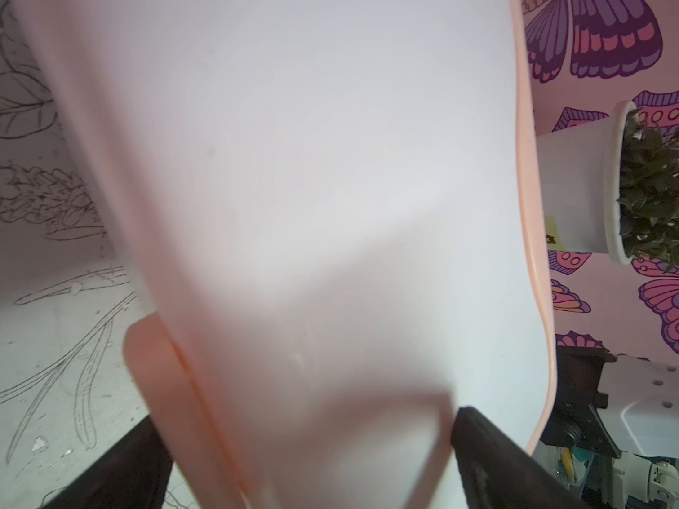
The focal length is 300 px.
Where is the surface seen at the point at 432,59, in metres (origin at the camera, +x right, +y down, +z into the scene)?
(0.020, -0.040, 0.068)

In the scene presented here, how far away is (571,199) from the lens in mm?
344

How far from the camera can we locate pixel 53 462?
0.473 feet

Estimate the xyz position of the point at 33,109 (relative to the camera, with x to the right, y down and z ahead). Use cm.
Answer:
(-14.9, -6.6, 13.5)

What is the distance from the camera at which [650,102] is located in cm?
43.3

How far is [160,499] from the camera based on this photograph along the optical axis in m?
0.078

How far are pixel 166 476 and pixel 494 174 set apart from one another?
12.1 cm

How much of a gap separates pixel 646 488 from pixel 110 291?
148.6 cm

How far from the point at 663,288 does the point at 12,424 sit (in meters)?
0.734

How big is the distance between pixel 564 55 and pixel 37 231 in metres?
0.641

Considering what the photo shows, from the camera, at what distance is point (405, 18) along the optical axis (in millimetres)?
62

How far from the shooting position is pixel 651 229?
32.3 centimetres

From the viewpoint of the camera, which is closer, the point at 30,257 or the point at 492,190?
the point at 492,190

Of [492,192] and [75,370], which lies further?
[75,370]

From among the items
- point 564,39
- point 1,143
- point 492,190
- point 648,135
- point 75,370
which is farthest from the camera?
point 564,39

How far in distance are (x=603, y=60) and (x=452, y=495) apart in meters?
0.576

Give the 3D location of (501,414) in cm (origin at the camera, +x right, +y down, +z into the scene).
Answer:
(6.0, 5.6, 11.7)

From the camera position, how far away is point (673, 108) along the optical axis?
16.63 inches

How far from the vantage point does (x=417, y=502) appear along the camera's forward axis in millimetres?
96

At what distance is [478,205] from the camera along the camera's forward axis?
87 millimetres

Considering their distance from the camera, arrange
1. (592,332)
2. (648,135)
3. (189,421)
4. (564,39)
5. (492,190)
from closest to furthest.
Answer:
(189,421) → (492,190) → (648,135) → (564,39) → (592,332)

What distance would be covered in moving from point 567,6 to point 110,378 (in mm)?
664

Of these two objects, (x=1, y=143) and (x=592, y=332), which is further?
(x=592, y=332)
